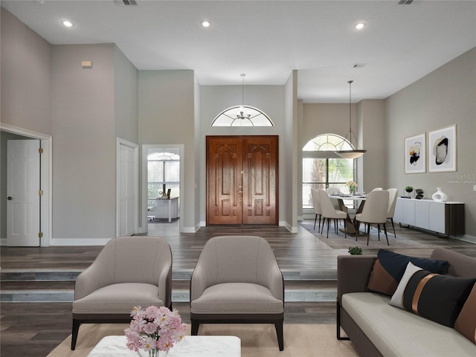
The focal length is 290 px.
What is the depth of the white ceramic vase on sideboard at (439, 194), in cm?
585.9
